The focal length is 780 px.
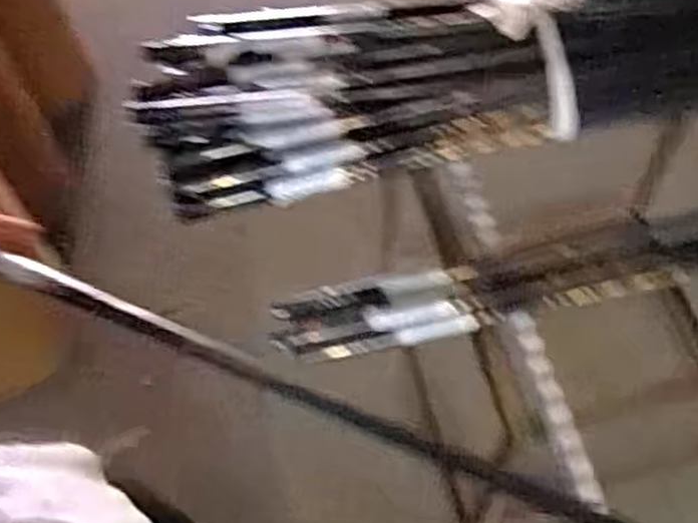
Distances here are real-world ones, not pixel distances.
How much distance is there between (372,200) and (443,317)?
66.2 centimetres

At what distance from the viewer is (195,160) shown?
34.30 inches

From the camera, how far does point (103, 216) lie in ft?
4.666

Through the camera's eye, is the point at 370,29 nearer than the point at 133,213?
Yes

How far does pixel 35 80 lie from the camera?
136.9 centimetres

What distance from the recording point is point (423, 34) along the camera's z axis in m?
0.905

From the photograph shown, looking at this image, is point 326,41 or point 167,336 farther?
point 326,41

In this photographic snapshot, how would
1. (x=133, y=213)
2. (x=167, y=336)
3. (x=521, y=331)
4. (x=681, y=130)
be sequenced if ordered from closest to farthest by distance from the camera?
(x=167, y=336), (x=521, y=331), (x=681, y=130), (x=133, y=213)

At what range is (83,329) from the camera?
1.404 meters

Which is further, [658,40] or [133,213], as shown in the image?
[133,213]

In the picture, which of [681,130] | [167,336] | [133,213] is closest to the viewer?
[167,336]

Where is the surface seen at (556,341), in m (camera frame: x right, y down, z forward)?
(0.266, 0.102, 0.985)

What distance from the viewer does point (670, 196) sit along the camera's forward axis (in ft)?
4.230

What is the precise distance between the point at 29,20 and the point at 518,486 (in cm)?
117.2

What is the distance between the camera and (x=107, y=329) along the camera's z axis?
1.408 meters

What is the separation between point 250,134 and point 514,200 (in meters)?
0.651

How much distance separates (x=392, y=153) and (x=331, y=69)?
11.9cm

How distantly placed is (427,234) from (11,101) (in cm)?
76.2

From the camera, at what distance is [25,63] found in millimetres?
1354

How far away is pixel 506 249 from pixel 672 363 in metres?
0.264

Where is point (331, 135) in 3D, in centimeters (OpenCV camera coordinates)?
(-1.8, -14.1, 87.1)

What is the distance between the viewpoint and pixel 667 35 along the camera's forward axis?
36.13 inches

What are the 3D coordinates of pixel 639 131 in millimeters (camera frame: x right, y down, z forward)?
(484, -217, 1263)
